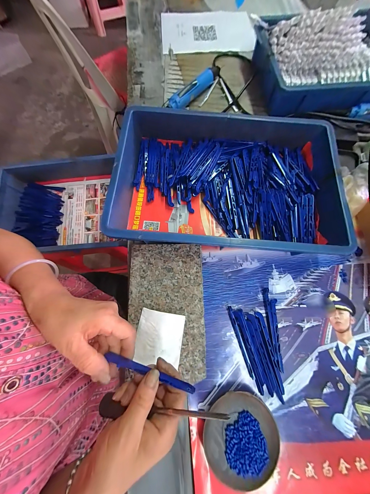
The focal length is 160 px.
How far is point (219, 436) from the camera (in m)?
0.247
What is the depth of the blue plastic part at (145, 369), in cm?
19.7
